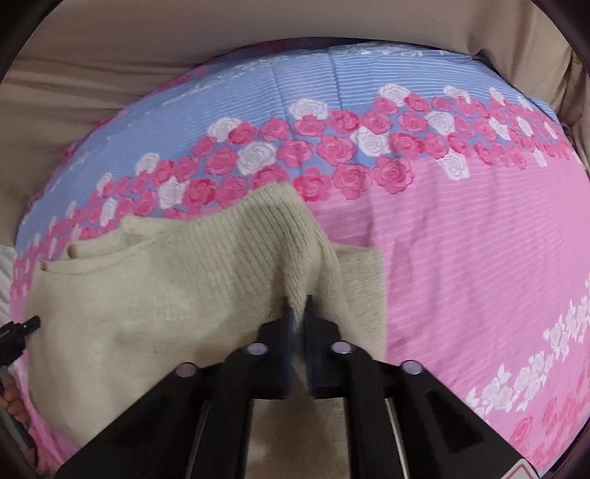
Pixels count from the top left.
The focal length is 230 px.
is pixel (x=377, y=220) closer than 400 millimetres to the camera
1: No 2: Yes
2: Yes
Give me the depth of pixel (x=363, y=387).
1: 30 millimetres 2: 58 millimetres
2: 58 millimetres
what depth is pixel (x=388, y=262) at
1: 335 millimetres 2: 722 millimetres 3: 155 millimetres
3: 155 millimetres
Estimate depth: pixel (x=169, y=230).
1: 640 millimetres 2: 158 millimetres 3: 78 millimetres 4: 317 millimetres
2: 158 millimetres
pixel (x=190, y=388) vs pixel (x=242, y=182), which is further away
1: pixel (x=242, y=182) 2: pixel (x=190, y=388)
1: pixel (x=242, y=182)
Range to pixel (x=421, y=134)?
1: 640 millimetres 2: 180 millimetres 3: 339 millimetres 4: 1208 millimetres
2: 180 millimetres
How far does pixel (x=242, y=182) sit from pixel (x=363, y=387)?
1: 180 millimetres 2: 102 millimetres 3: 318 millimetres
1: 180 millimetres
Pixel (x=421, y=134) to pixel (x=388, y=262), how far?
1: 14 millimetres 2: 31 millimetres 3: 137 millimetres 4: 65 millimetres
3: 137 millimetres
